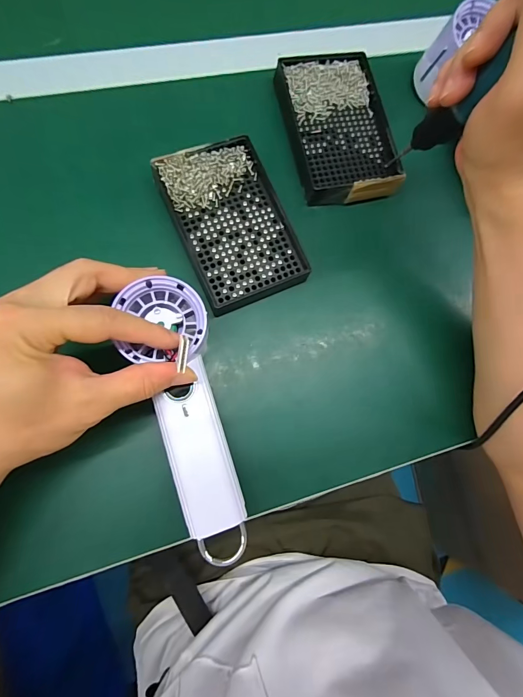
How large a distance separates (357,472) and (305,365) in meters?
0.097

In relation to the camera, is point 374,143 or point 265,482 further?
point 374,143

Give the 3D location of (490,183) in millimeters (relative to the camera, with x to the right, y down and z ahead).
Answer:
(146, -105, 226)

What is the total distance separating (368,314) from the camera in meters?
0.321

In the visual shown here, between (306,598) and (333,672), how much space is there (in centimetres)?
6.2

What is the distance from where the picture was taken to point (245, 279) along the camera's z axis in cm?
29.4

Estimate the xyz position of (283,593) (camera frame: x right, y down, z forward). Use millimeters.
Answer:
(20, 229, 330)

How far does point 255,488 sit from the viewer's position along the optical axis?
0.883 ft

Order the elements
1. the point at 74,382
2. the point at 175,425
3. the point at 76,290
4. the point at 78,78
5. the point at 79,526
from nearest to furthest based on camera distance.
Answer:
1. the point at 74,382
2. the point at 76,290
3. the point at 175,425
4. the point at 79,526
5. the point at 78,78

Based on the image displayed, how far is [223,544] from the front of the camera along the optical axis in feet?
1.326

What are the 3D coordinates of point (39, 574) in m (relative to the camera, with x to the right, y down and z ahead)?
(-0.157, 0.160, 0.251)

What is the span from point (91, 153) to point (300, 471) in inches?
16.40

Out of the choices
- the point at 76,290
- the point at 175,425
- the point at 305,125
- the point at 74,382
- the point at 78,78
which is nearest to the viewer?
the point at 74,382

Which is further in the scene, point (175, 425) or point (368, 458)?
point (368, 458)

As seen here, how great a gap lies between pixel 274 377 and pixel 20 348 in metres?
0.179

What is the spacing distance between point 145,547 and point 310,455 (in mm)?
147

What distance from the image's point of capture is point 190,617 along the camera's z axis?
356mm

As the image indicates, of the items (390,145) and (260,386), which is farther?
(390,145)

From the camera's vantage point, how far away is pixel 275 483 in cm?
27.3

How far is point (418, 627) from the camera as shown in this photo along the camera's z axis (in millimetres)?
277

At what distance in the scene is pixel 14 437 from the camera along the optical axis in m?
0.182

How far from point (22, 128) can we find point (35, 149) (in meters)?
0.021

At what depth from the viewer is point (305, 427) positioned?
29.0cm
